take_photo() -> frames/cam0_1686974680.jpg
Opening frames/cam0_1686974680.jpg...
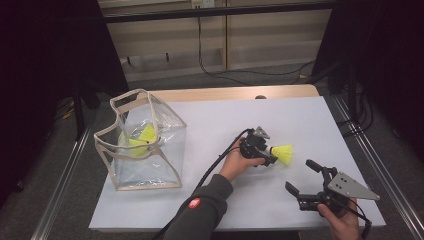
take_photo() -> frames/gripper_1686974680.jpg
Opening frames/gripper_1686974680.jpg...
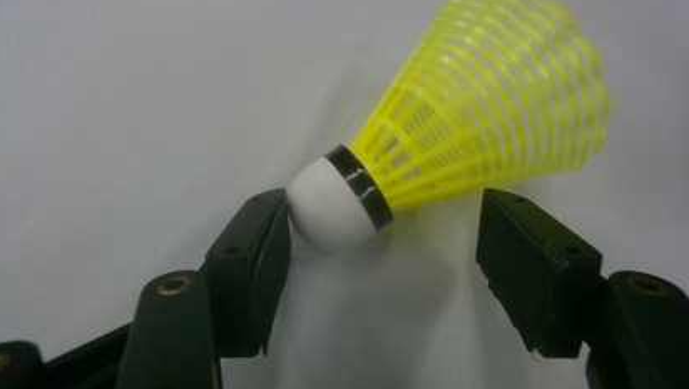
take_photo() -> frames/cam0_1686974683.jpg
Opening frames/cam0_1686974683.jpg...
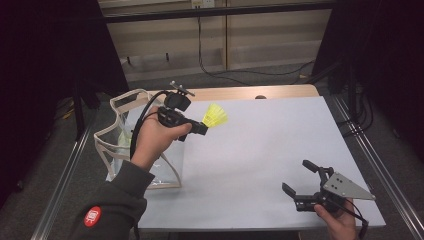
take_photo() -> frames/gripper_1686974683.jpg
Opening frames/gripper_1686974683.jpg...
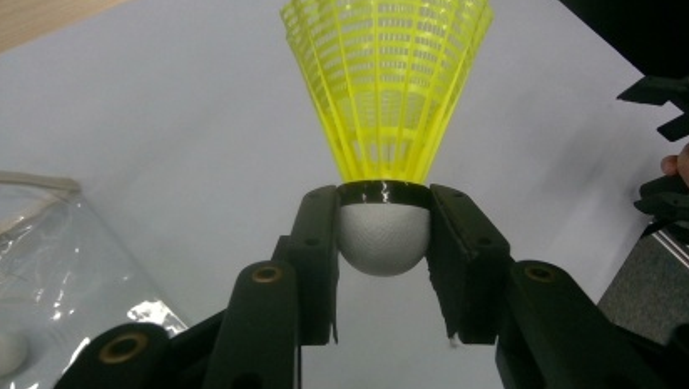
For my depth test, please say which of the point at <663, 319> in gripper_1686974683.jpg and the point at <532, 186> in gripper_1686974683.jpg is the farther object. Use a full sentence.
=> For the point at <663, 319> in gripper_1686974683.jpg versus the point at <532, 186> in gripper_1686974683.jpg, the deeper object is the point at <663, 319> in gripper_1686974683.jpg.
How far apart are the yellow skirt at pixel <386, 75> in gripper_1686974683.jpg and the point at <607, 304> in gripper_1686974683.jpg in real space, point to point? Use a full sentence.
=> The segment joining the yellow skirt at pixel <386, 75> in gripper_1686974683.jpg and the point at <607, 304> in gripper_1686974683.jpg has a length of 1377 millimeters.
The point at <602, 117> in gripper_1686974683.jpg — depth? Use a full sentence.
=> The point at <602, 117> in gripper_1686974683.jpg lies at roughly 407 millimeters from the camera.
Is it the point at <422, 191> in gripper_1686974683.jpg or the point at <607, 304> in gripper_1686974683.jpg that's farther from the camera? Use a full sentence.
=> Out of the point at <422, 191> in gripper_1686974683.jpg and the point at <607, 304> in gripper_1686974683.jpg, the one further from the camera is the point at <607, 304> in gripper_1686974683.jpg.
